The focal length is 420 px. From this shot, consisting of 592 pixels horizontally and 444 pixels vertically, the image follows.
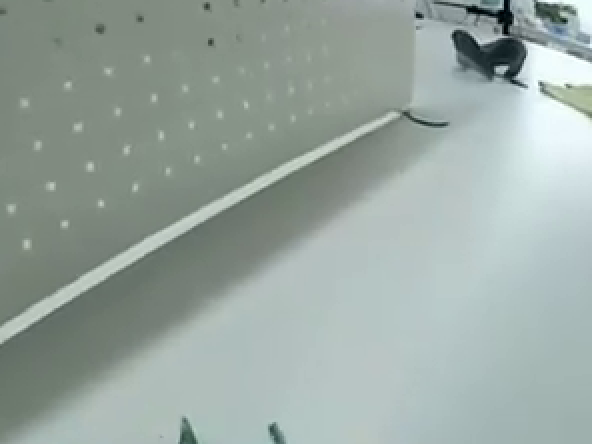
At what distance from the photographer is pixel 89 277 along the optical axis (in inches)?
9.95

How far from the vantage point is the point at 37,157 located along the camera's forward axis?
0.634 ft

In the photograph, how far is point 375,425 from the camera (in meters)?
0.170

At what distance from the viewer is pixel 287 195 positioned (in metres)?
0.339

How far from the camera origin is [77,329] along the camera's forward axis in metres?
0.215

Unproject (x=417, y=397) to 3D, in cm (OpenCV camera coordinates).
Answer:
(6.0, 7.9, 18.2)

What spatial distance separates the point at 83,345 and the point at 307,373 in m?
0.124

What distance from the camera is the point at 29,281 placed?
21.0 centimetres

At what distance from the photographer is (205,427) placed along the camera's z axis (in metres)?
0.167

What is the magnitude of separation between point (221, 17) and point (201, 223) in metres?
0.150

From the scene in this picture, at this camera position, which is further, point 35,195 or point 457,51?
point 457,51

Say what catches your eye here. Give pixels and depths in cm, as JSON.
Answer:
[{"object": "white pegboard", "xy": [11, 101], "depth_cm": 17.1}]

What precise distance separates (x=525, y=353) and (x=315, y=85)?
0.880 ft

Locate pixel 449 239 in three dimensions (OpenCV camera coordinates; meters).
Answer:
(0.111, 0.009, 0.291)

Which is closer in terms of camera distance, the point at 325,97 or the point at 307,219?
the point at 307,219

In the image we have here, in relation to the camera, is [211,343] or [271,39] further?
[271,39]

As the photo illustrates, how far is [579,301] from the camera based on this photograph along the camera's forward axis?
237mm

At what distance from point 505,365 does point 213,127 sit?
236 mm
